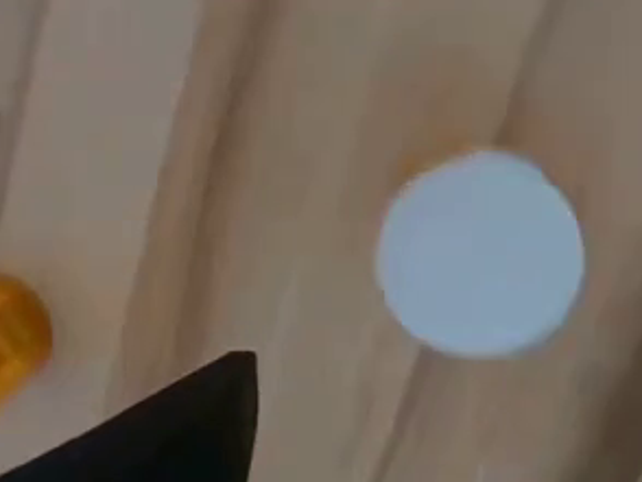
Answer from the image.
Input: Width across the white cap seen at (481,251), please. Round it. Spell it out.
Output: Five centimetres
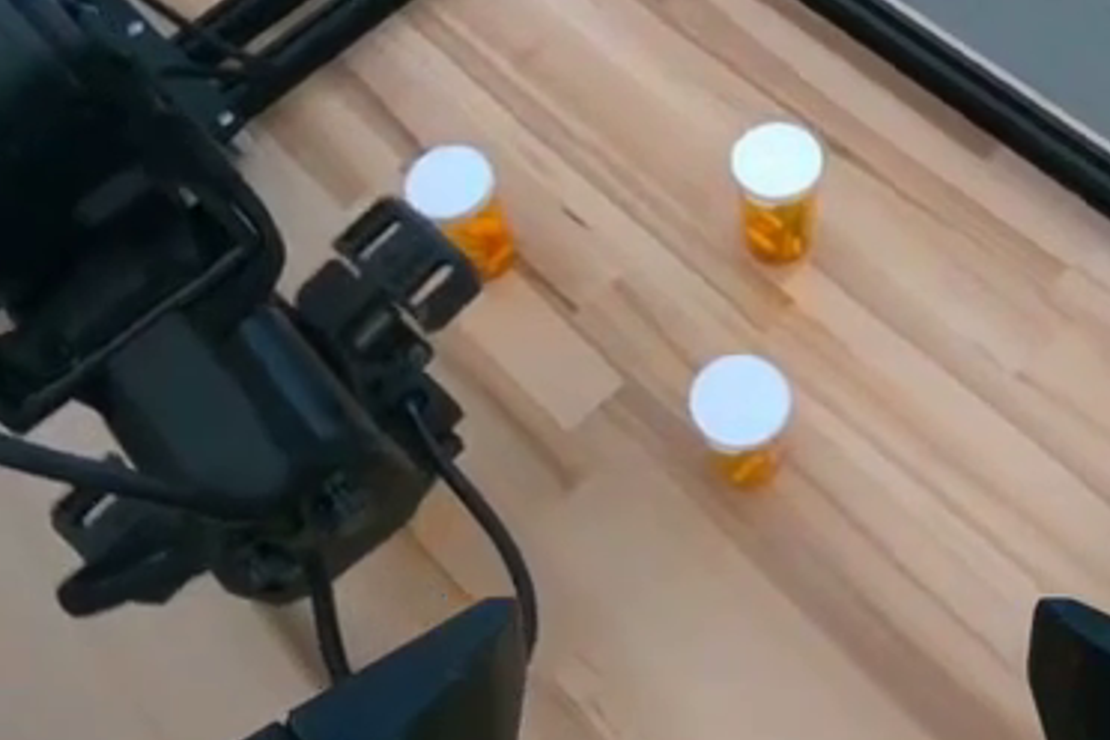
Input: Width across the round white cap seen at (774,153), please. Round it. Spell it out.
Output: Four centimetres
